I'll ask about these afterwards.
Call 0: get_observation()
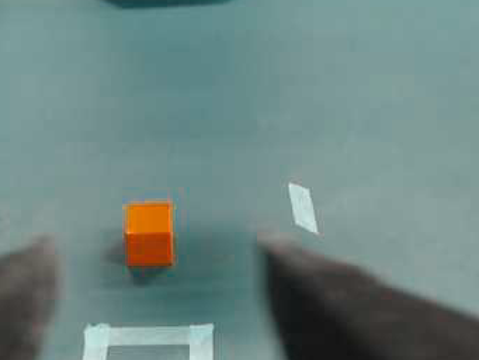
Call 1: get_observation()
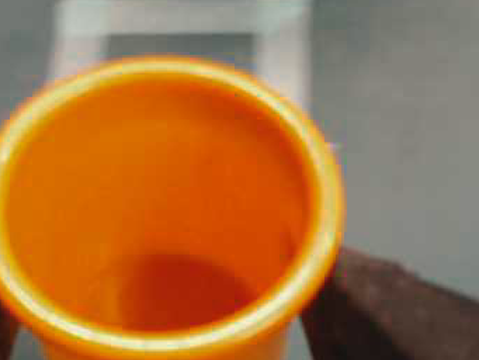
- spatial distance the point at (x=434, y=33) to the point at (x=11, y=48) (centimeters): 10.5
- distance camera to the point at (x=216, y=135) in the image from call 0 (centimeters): 57.7
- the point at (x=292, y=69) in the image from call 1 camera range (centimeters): 22.1
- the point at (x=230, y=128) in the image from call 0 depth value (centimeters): 58.4
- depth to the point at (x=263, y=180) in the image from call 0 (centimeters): 53.7
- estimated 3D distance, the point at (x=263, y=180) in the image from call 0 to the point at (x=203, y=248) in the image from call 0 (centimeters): 7.1
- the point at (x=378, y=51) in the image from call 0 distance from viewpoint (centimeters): 67.2
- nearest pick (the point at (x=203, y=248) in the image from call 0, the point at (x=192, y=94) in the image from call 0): point at (x=203, y=248) in the image from call 0
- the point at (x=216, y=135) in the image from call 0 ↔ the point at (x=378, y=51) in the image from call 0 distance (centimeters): 16.3
